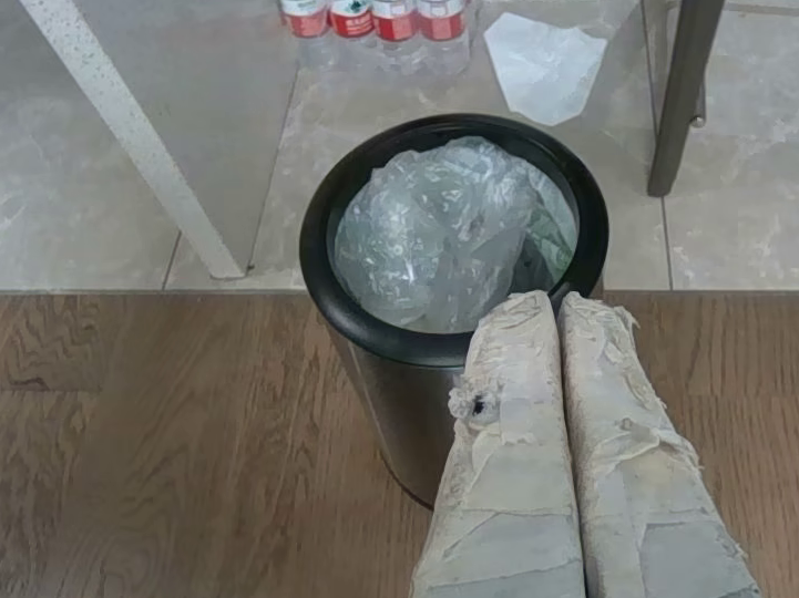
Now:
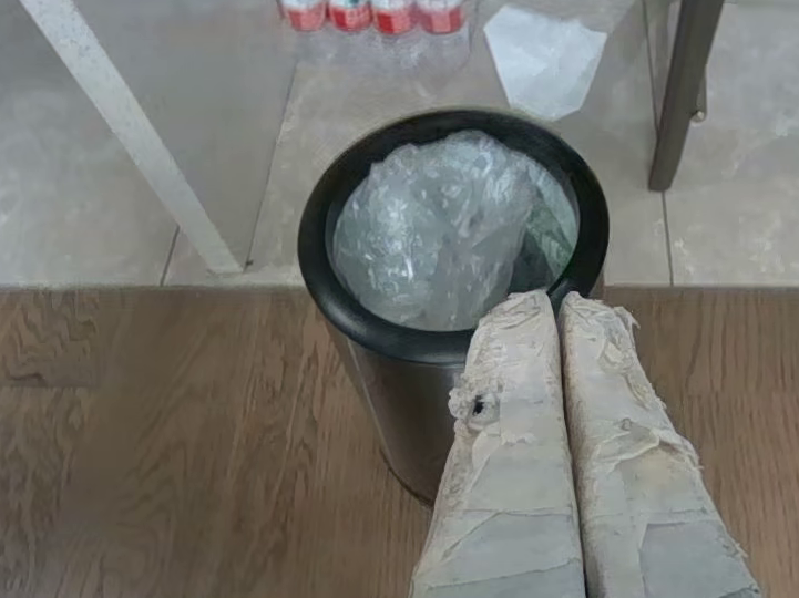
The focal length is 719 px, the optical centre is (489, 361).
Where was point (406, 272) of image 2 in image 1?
[407, 276]
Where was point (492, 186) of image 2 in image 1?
[493, 190]
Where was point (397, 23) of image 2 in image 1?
[398, 30]
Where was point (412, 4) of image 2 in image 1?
[413, 11]
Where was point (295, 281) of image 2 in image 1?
[296, 285]
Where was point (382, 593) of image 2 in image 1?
[383, 596]
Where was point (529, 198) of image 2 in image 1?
[528, 203]
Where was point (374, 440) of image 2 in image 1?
[374, 444]
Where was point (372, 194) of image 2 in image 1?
[374, 198]
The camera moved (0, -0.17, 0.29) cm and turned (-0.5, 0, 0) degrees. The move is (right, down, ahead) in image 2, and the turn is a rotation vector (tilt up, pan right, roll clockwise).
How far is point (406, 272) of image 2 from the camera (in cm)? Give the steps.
Match in image 1: (407, 276)
Lens distortion: small
Corrected for the turn = (407, 276) rotated by (0.5, 0, 0) degrees = (407, 270)
Shift in y = 270 - 272 = -2 px, too small to triangulate
Estimated depth ~ 46.6 cm
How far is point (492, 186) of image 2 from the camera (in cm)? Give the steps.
Match in image 1: (493, 190)
Lens distortion: small
Corrected for the turn = (493, 190) rotated by (0.5, 0, 0) degrees = (493, 183)
Shift in y = 183 - 186 = -3 px, too small to triangulate
Estimated depth ~ 51.9 cm
